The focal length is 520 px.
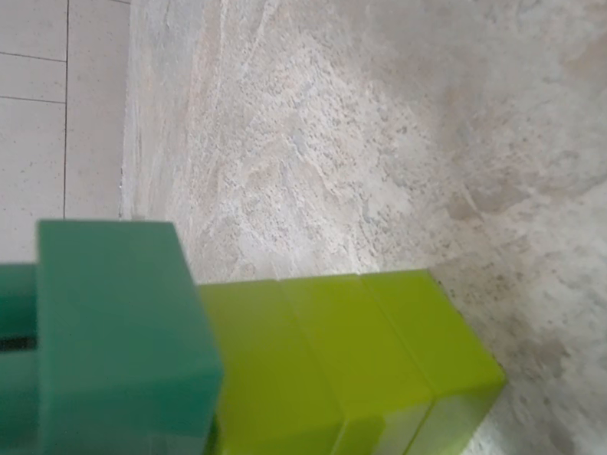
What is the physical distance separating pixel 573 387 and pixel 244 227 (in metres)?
0.170

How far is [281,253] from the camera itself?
20.2 centimetres

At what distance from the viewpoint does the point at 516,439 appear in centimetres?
9.9

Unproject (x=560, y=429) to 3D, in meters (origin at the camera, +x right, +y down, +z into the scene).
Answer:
(0.047, 0.034, 0.089)

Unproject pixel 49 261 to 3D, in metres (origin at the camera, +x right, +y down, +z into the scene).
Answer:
(-0.039, 0.005, 0.088)

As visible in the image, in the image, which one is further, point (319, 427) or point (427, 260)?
point (427, 260)

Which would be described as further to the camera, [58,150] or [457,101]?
[58,150]

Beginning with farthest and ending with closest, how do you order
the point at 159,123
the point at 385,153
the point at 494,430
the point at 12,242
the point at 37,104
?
the point at 12,242 → the point at 37,104 → the point at 159,123 → the point at 385,153 → the point at 494,430

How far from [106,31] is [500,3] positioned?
52.8 centimetres

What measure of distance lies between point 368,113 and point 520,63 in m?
0.056

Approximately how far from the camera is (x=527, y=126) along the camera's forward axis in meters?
0.094

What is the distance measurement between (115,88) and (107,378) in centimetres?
55.2

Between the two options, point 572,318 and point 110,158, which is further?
point 110,158

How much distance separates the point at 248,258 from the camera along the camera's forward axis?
0.234 meters

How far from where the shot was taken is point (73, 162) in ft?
1.927

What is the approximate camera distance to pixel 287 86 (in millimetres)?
193

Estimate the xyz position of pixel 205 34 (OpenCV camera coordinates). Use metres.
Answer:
(-0.051, -0.098, 0.286)

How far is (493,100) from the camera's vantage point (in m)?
0.102

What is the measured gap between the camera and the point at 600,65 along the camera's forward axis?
0.079 metres

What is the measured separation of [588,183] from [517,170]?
0.016 m

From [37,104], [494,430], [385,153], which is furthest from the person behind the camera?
[37,104]

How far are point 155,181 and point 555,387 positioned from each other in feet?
1.203

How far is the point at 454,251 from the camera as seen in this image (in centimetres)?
11.3
